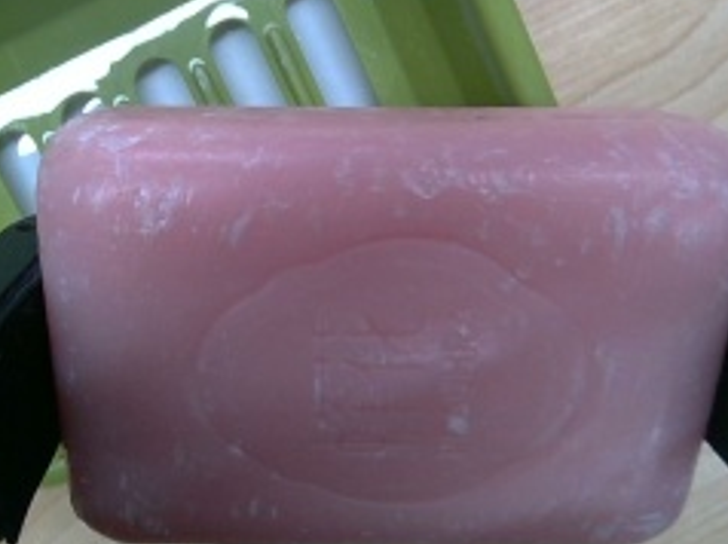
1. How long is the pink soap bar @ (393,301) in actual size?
Measured end to end, the pink soap bar @ (393,301) is approximately 2.7 inches.
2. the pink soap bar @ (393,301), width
The real width of the pink soap bar @ (393,301) is roughly 1.8 inches.
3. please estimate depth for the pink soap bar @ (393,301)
From where the picture was taken, the pink soap bar @ (393,301) is about 2.5 inches away.
